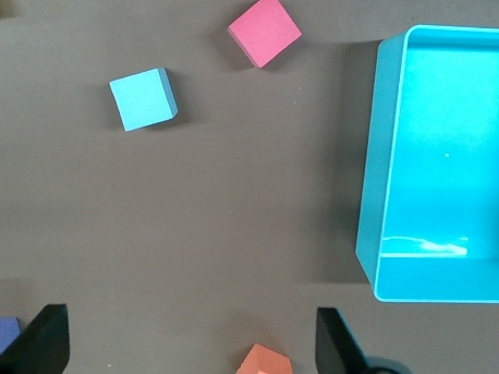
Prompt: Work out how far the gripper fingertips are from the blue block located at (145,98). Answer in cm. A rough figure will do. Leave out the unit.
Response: 36

